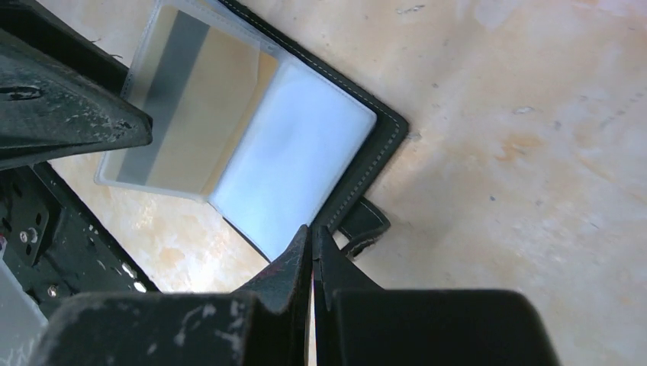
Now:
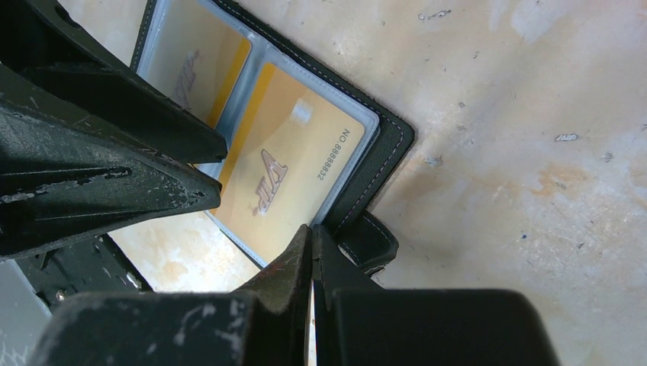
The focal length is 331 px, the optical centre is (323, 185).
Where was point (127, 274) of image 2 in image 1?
[123, 264]
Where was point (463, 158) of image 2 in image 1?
[438, 132]
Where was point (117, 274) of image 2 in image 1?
[112, 265]
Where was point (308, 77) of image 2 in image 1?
[300, 65]
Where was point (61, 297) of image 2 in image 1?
[53, 293]
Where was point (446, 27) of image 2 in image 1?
[420, 19]
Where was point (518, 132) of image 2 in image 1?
[483, 107]
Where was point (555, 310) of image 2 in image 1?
[521, 262]
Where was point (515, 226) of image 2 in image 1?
[484, 189]
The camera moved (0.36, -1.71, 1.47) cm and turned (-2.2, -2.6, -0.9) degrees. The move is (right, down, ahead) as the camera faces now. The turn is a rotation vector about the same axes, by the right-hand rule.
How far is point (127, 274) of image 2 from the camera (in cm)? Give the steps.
Match in image 1: (123, 264)
Lens distortion: small
Without the rotation = (123, 264) rotated by (2.2, 2.6, 0.9) degrees = (143, 246)
Disparity in y = 246 − 274 = -28 px
Pixels from centre = 246 − 185 = 61 px
Depth = (focal length × move down − pixels from centre × move ahead) ÷ disparity = (331 × (-1.71) − 61 × 1.47) ÷ (-28) = (-566.01 − 89.67) ÷ (-28) = -655.68 ÷ (-28) = 23.4 cm
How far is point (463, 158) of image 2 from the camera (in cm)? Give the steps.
Match in image 1: (438, 132)
Lens distortion: small
Without the rotation = (438, 132) rotated by (2.2, 2.6, 0.9) degrees = (457, 120)
Disparity in y = 120 − 158 = -38 px
Pixels from centre = 120 − 185 = -65 px
Depth = (focal length × move down − pixels from centre × move ahead) ÷ disparity = (331 × (-1.71) − (-65) × 1.47) ÷ (-38) = (-566.01 − (-95.55)) ÷ (-38) = -470.46 ÷ (-38) = 12.4 cm
